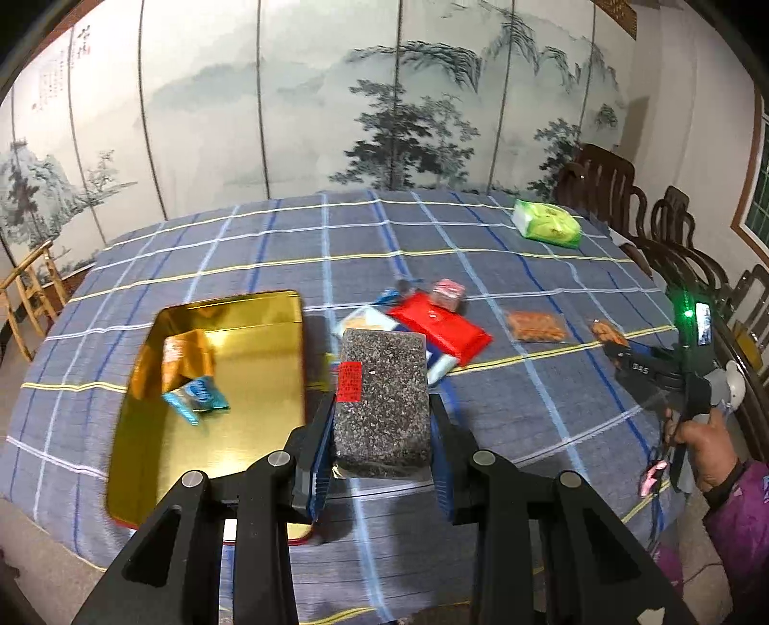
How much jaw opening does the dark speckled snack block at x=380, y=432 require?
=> around 32 mm
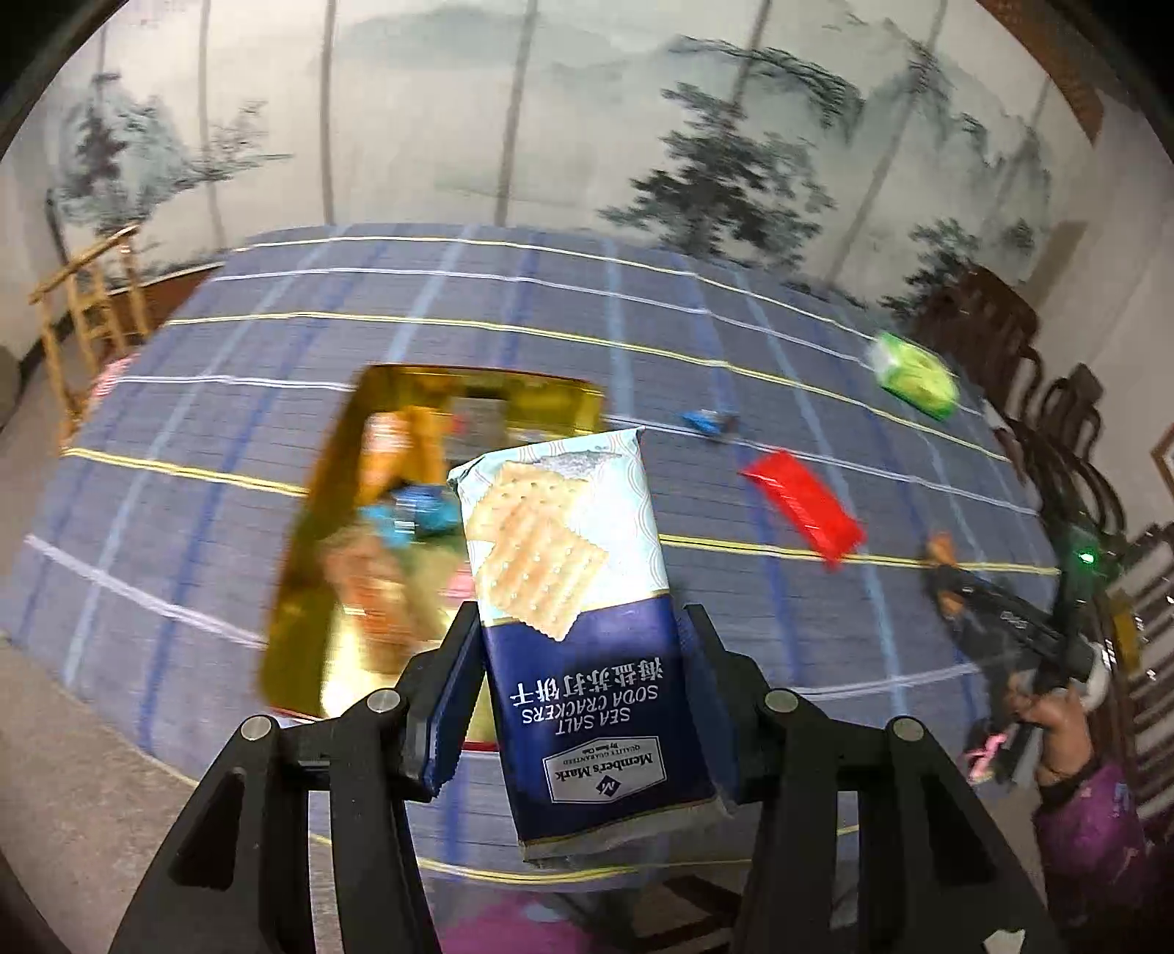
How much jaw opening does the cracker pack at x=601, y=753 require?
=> around 46 mm
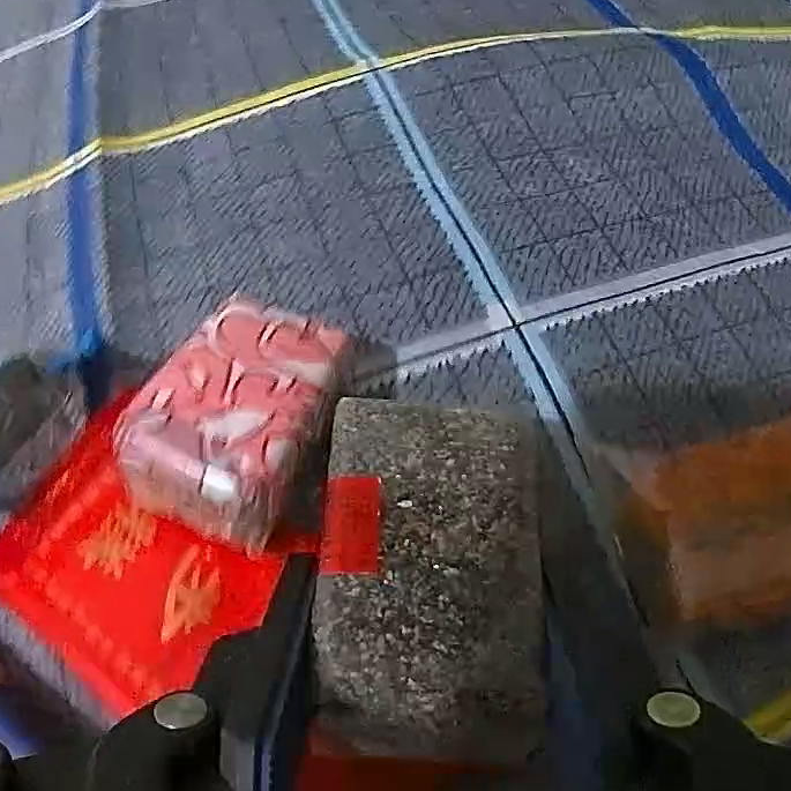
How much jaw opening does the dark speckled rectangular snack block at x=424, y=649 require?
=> around 33 mm
